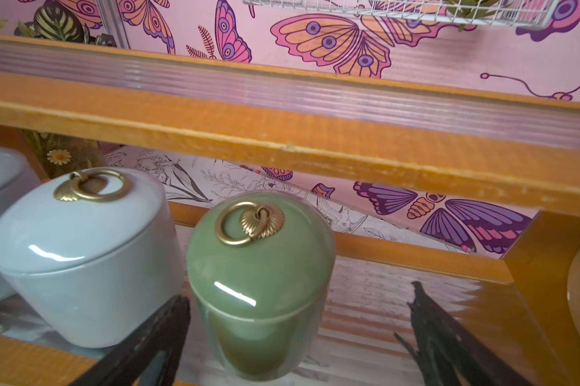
For the TCP to reach the white canister at (x=81, y=245), what translation is needed in the TCP frame?
A: 4 inches left, 1 inch up, 1 inch forward
B: 4 inches right, 1 inch up, 1 inch forward

A: 4 inches left, 1 inch up, 1 inch forward

left or right of the gripper, the green canister at (x=261, y=251)?
A: left
B: right

A: left

